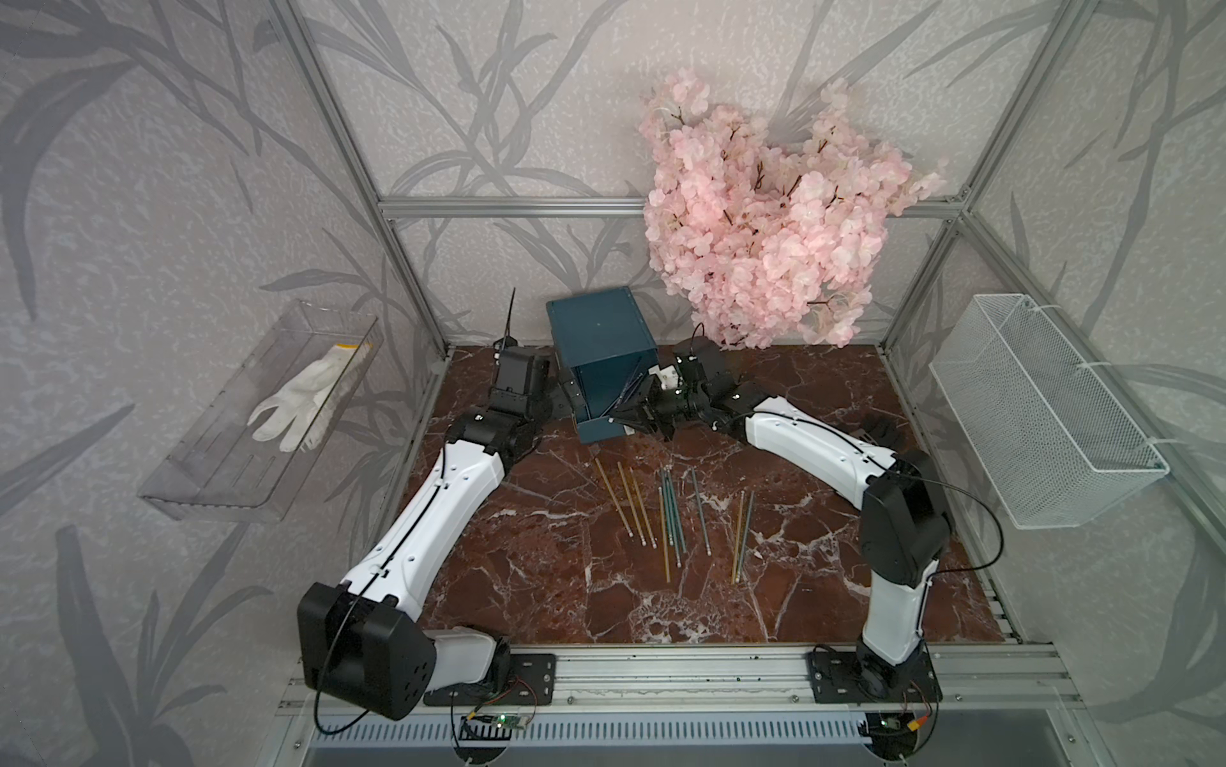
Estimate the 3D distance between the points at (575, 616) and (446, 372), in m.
0.688
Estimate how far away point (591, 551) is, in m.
0.887
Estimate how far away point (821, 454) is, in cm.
54.9
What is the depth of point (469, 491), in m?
0.496
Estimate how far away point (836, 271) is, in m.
0.671
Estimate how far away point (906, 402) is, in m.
1.167
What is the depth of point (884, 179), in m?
0.645
